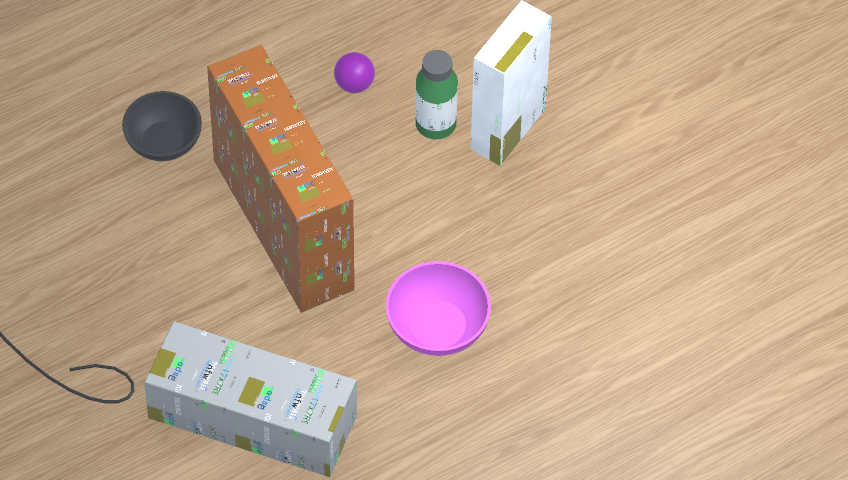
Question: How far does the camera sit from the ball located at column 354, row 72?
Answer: ~3.65 m

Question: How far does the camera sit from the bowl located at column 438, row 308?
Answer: ~3.54 m

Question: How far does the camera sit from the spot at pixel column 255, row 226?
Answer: ~3.57 m

